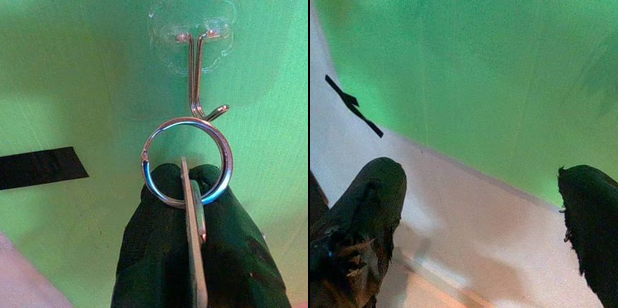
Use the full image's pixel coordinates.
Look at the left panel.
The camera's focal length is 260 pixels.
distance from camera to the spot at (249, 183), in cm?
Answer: About 11.4 cm
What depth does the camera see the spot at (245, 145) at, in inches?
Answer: About 3.9 in
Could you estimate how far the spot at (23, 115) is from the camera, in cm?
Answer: About 8.7 cm
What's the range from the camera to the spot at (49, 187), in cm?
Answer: About 10.9 cm
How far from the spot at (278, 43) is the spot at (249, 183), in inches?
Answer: About 2.4 in
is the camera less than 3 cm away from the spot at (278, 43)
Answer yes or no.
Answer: No
